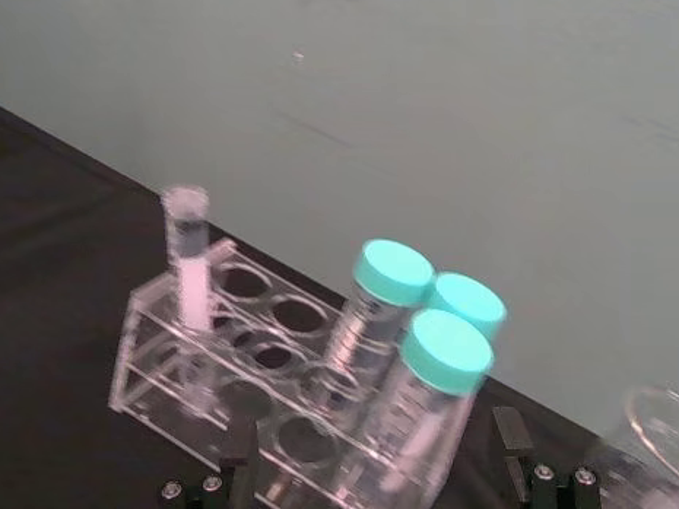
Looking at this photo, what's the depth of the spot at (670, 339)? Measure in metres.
About 0.697 m.
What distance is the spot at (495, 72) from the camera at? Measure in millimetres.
The spot at (495, 72) sits about 658 mm away.
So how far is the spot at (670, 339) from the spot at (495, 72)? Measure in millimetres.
Around 389 mm.
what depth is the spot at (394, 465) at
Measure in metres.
The depth is 0.230 m.
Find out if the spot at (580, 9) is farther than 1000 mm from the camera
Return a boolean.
false
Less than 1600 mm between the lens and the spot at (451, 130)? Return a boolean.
true
